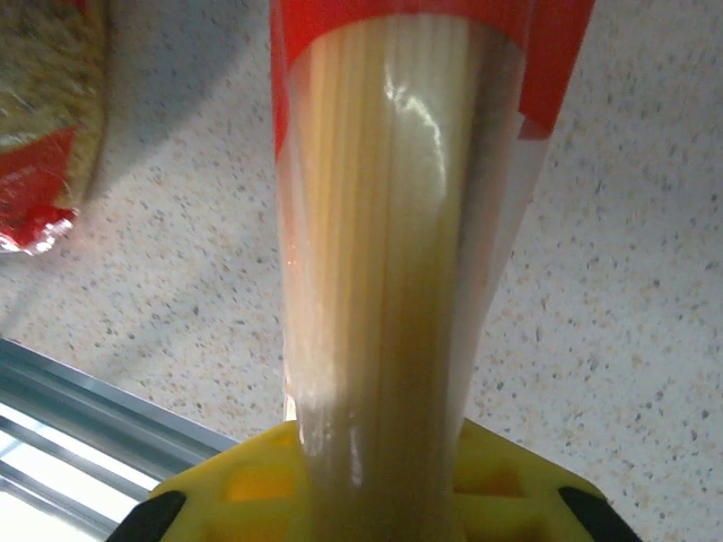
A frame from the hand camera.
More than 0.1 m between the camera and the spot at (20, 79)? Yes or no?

yes

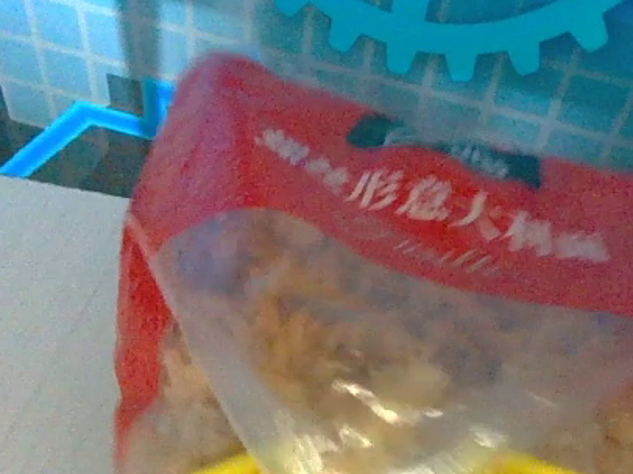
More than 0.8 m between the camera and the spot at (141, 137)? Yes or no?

no

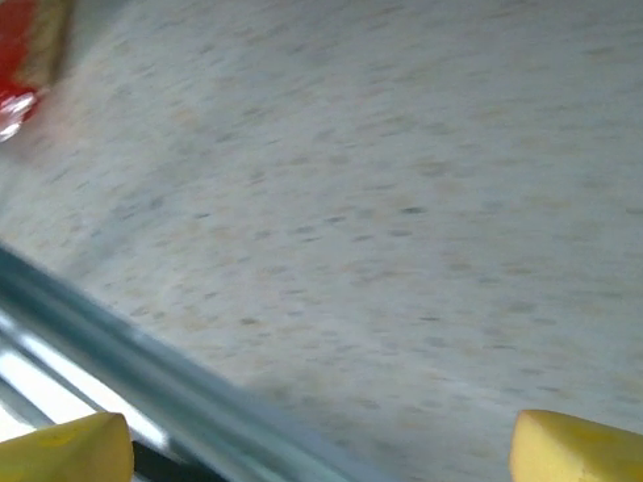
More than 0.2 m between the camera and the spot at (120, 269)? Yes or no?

yes

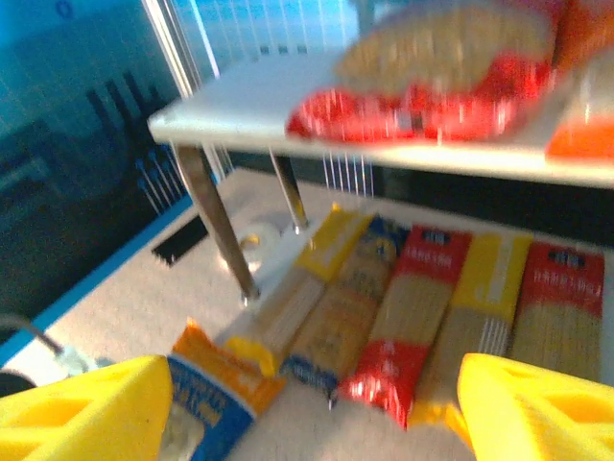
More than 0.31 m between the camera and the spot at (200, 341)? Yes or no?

yes

